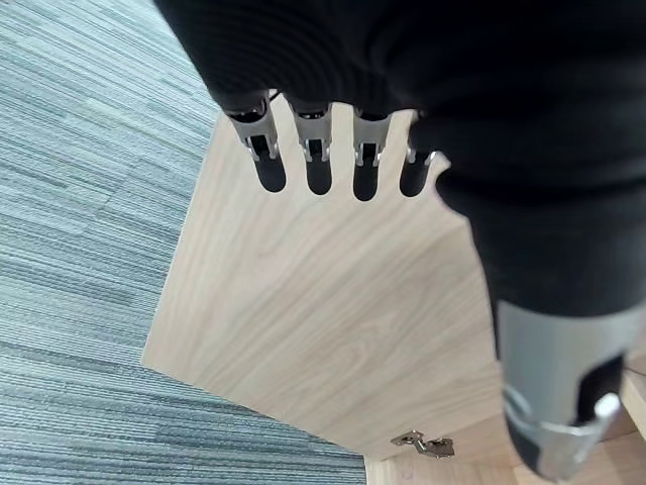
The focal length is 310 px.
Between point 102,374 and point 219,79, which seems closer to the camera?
point 219,79

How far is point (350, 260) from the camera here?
0.832 feet

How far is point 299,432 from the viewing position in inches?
19.84

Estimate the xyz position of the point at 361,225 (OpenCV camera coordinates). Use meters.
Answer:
(0.024, -0.027, 0.233)

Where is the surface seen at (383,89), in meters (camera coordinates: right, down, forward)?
(0.012, -0.039, 0.071)

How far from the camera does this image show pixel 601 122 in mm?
38

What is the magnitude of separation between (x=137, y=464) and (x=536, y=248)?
496 mm

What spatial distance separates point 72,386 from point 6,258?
197 mm

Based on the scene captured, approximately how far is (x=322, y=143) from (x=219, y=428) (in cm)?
45.0

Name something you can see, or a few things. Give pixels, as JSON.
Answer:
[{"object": "metal hinge", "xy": [420, 444]}]

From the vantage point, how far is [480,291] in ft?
0.841

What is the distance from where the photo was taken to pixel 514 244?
0.055m

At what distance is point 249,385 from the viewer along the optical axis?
404 mm

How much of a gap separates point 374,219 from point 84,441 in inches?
16.81

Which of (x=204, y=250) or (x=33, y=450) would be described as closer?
(x=204, y=250)

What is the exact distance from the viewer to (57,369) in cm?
38.9

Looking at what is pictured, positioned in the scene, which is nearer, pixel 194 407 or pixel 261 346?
pixel 261 346

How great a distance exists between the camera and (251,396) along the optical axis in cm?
42.1
